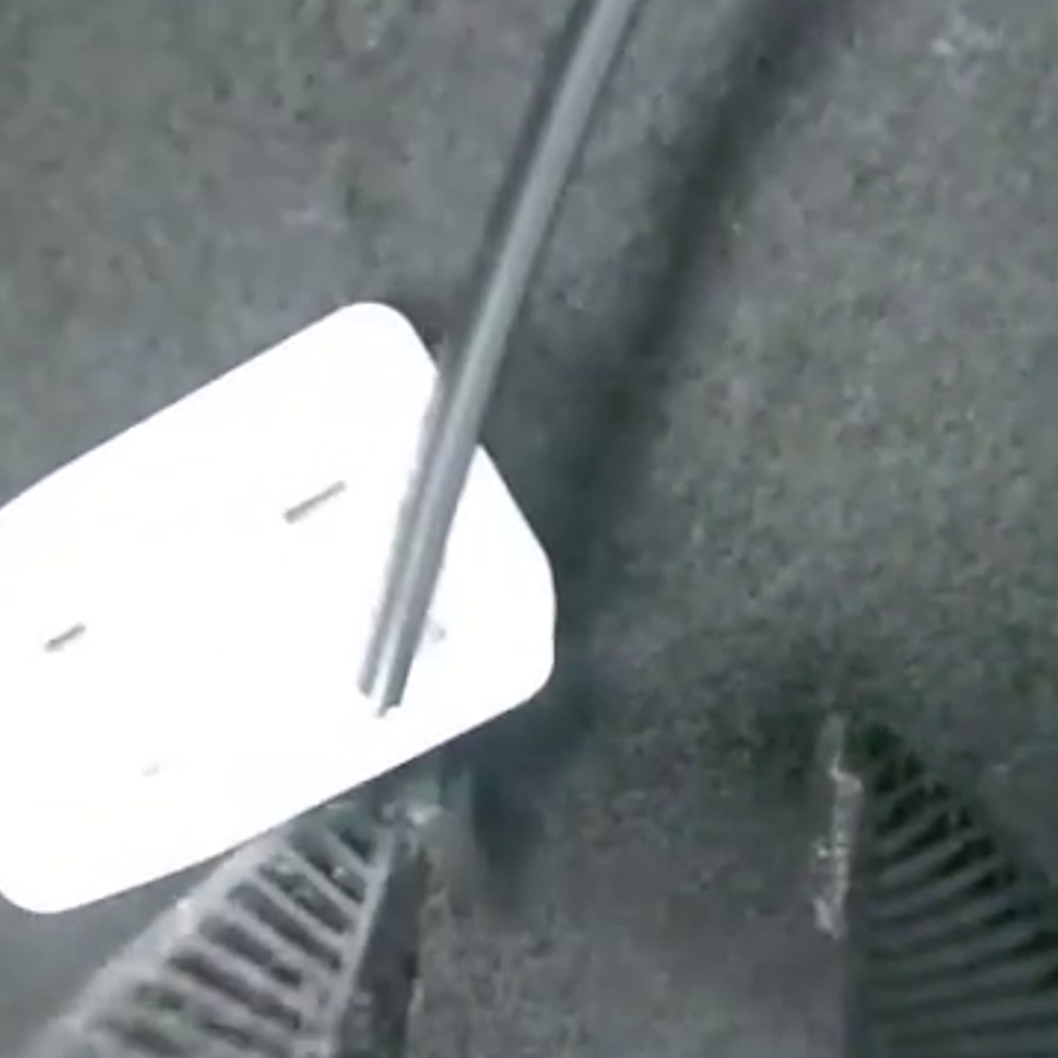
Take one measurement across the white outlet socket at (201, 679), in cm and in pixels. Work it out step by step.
True span ~ 3.4 cm
Endpoints: (76, 458), (283, 822)
Apparent span = sqrt((283 - 76)**2 + (822 - 458)**2) = 419 px
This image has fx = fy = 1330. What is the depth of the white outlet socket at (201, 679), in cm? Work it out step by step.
Depth = focal length * true span / apparent span = 1330 * 3.4 / 419 = 10.8 cm
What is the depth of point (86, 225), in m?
0.10
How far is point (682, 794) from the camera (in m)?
0.12
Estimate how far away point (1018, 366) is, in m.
0.11
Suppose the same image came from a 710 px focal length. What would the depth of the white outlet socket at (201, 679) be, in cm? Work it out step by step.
Depth = focal length * true span / apparent span = 710 * 3.4 / 419 = 5.8 cm
